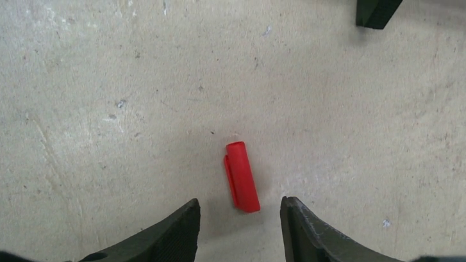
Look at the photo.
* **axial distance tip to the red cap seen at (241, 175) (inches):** 0.6
